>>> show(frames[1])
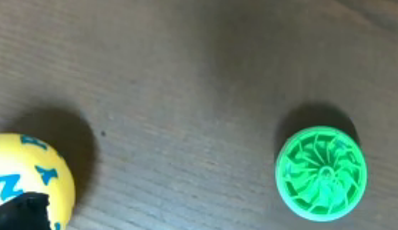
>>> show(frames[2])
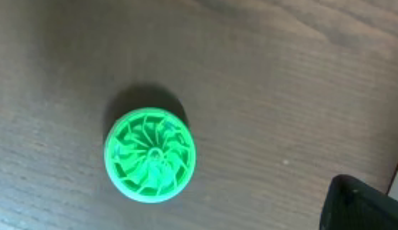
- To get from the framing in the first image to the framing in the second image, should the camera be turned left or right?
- Right.
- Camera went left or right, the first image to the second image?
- Right.
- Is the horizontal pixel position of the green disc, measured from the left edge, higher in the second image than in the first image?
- No.
